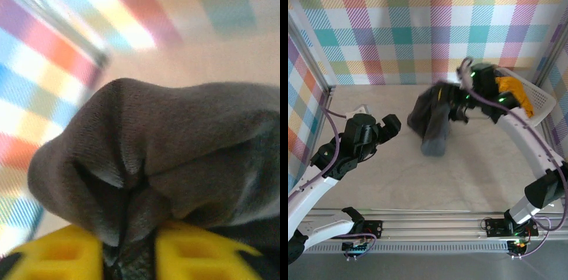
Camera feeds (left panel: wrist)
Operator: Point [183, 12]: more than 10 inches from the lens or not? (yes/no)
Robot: yes
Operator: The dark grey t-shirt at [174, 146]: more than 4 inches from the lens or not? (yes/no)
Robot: no
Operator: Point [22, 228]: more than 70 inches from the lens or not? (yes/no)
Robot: no
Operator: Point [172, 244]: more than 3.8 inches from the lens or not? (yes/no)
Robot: no
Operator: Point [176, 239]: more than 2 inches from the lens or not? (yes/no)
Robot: yes
